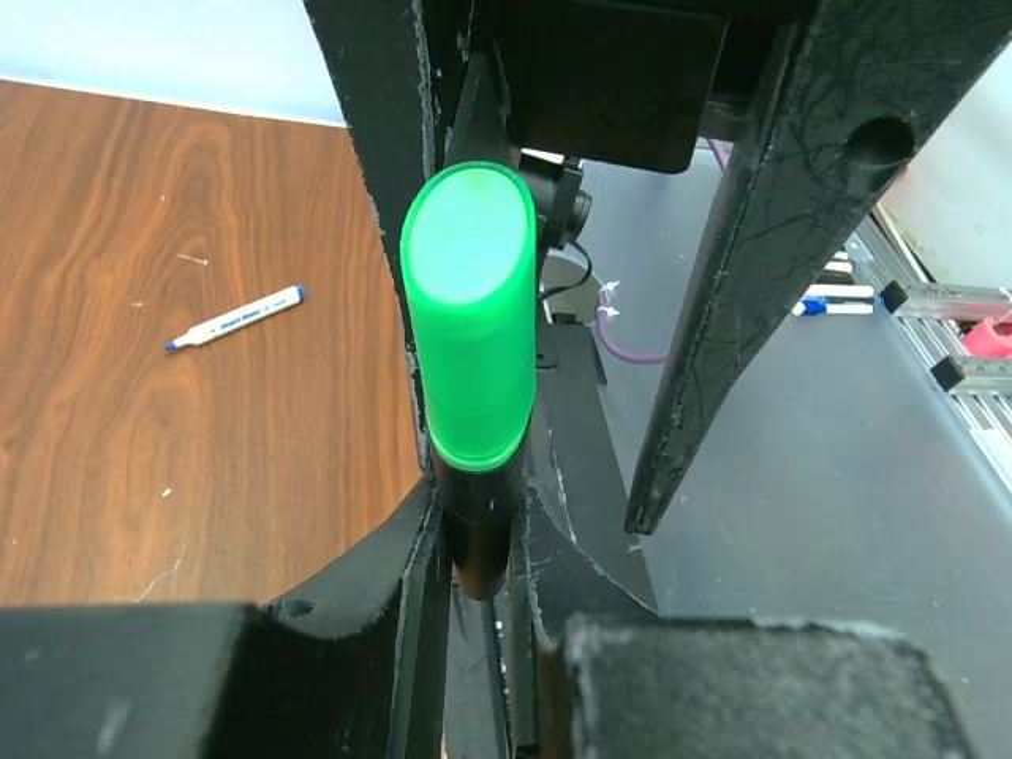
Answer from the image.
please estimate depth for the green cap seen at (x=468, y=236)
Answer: The camera is 7.2 centimetres from the green cap seen at (x=468, y=236).
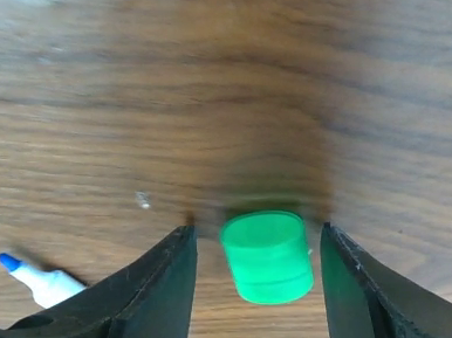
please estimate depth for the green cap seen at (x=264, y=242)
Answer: The camera is 13.9 centimetres from the green cap seen at (x=264, y=242).
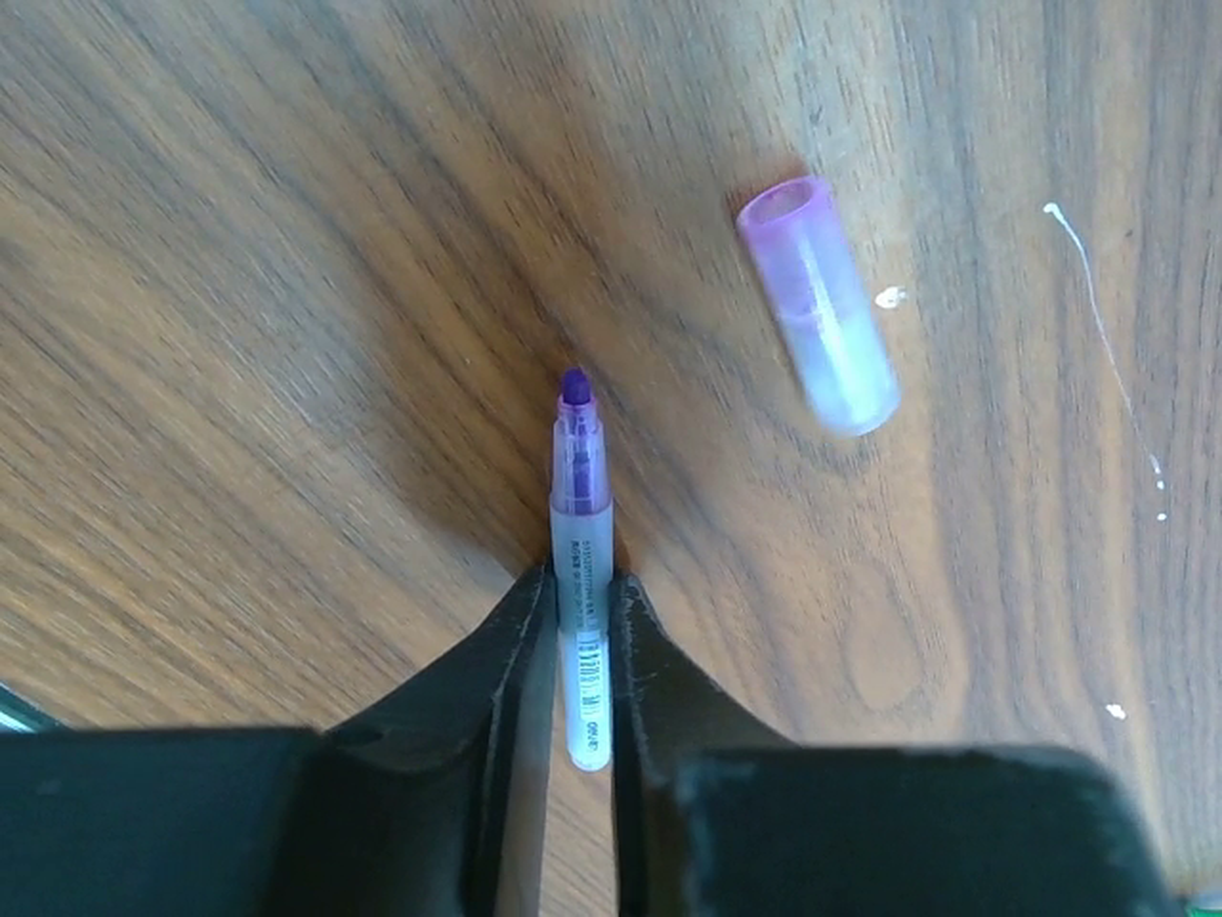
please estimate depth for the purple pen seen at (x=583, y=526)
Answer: The camera is 13.0 centimetres from the purple pen seen at (x=583, y=526).
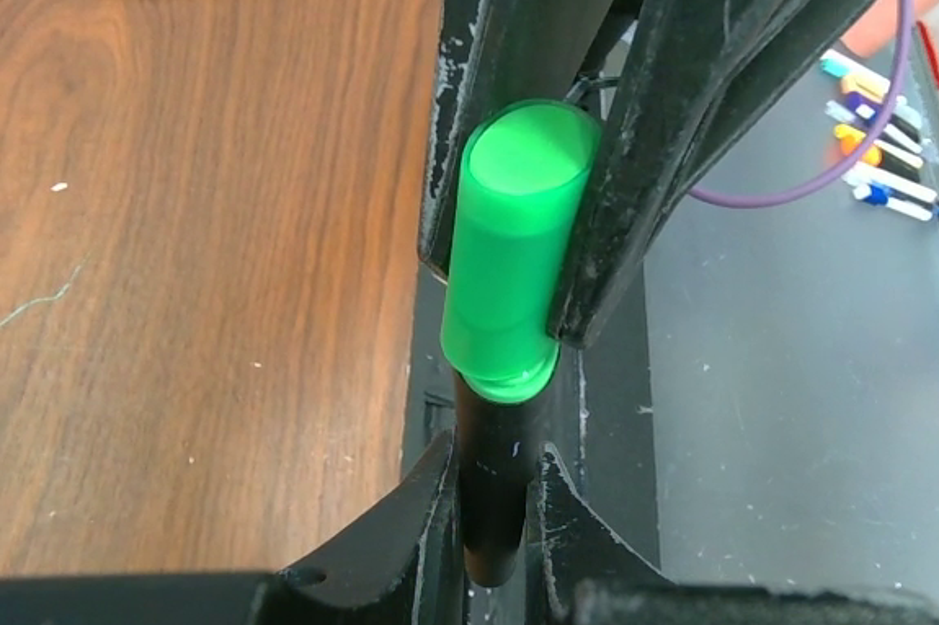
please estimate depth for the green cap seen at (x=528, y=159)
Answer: The camera is 7.3 centimetres from the green cap seen at (x=528, y=159).
